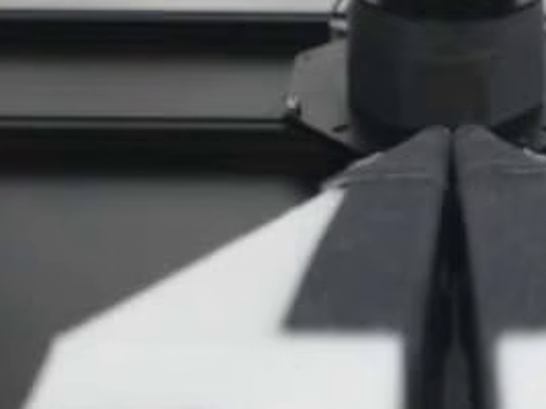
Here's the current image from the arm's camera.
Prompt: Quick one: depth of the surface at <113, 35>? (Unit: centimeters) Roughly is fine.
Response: Maybe 87 centimeters.

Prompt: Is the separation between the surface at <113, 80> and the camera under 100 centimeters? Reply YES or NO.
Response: YES

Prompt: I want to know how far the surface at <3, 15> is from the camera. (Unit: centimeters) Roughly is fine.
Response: 88 centimeters from the camera.

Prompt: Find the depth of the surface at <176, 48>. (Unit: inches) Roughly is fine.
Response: Roughly 34 inches.

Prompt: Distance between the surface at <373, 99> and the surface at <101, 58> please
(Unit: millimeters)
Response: They're about 212 millimeters apart.

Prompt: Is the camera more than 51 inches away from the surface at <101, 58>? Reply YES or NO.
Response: NO

